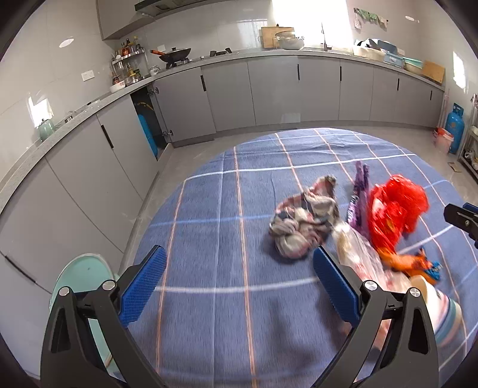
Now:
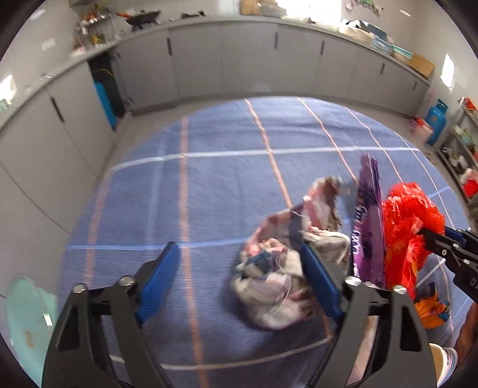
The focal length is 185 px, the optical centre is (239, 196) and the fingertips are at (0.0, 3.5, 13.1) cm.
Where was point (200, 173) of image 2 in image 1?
[248, 180]
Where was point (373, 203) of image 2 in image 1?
[362, 190]
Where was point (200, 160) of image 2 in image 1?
[247, 173]
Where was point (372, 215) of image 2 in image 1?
[361, 198]
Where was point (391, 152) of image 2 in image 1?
[385, 159]
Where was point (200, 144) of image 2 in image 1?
[247, 163]
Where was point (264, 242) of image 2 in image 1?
[284, 208]
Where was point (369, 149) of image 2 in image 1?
[366, 159]
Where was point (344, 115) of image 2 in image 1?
[348, 137]
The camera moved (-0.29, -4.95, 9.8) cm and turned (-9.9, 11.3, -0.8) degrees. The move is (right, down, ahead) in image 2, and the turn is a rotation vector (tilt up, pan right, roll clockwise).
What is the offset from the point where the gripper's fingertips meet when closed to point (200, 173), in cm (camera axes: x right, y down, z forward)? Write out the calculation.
In image 1: (248, 180)
Lens distortion: small
Without the rotation = (248, 180) rotated by (9.9, -11.3, 0.8) degrees = (211, 146)
Parallax in y = 146 - 173 = -27 px
Pixels from centre = 146 - 196 = -50 px
Depth = (focal length * move down - pixels from centre * move ahead) / parallax = (185 * (-4.95) - (-50) * 9.8) / (-27) = (-915.75 - (-490)) / (-27) = -425.75 / (-27) = 15.8 cm
Right of the camera = (x - centre x) * depth / focal length = (200 - 239) * 15.8 / 185 = -3.3 cm
Down from the camera = (y - centre y) * depth / focal length = (173 - 196) * 15.8 / 185 = -2.0 cm
Offset = (right, down, depth) - fingertips = (-3.3, -2.0, 15.8) - (0.0, 3.5, 13.1) = (-3.3, -5.5, 2.7) cm
Would the fingertips close on that exact spot? no
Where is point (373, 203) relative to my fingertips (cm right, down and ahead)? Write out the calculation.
In image 1: (362, 190)
Lens distortion: noticeable, but triangulation still works here
Without the rotation = (362, 190) rotated by (9.9, -11.3, 0.8) degrees = (317, 161)
Parallax in x = 317 - 373 = -56 px
Pixels from centre = 317 - 239 = 78 px
Depth = (focal length * move right - pixels from centre * move ahead) / parallax = (185 * (-0.29) - 78 * 9.8) / (-56) = (-53.65 - 764.4) / (-56) = -818.05 / (-56) = 14.6 cm
Right of the camera ≈ 13.2 cm
Down from the camera ≈ 0.7 cm
Offset = (right, down, depth) - fingertips = (13.2, 0.7, 14.6) - (0.0, 3.5, 13.1) = (13.2, -2.8, 1.5) cm
Would the fingertips close on that exact spot? no
